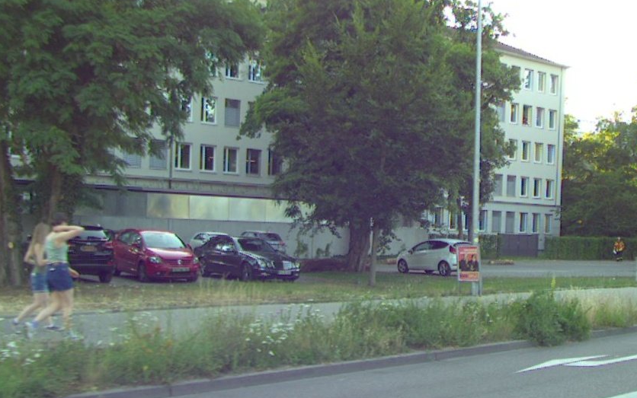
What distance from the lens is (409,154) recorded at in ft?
71.2

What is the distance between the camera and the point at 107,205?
1517 inches

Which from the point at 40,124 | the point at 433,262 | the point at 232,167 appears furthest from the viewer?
the point at 232,167

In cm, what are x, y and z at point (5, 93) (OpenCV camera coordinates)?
(-657, -210, 1601)

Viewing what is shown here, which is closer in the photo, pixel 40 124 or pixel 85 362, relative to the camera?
pixel 85 362

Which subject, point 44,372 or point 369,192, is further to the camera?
point 369,192

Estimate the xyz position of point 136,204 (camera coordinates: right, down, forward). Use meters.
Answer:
(-9.51, 0.29, 39.40)

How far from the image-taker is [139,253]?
22679mm

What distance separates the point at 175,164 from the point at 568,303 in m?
40.1

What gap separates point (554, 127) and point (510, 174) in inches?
289

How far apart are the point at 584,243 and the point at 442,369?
5434 centimetres

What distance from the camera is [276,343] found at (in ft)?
31.5

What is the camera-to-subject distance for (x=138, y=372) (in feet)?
26.3

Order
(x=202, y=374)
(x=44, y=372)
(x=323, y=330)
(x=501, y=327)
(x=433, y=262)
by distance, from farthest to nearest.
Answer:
(x=433, y=262) > (x=501, y=327) > (x=323, y=330) > (x=202, y=374) > (x=44, y=372)

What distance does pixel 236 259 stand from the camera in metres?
24.1

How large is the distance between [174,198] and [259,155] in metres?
14.6

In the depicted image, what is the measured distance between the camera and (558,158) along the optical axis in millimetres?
72667

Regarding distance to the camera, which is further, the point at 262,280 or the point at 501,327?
the point at 262,280

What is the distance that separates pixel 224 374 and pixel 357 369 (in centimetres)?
185

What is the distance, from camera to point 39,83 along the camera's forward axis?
568 inches

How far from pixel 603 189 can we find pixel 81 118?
57.4m

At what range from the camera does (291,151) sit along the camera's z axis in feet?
86.3

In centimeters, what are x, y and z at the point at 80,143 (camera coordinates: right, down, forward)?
(-552, -122, 1760)
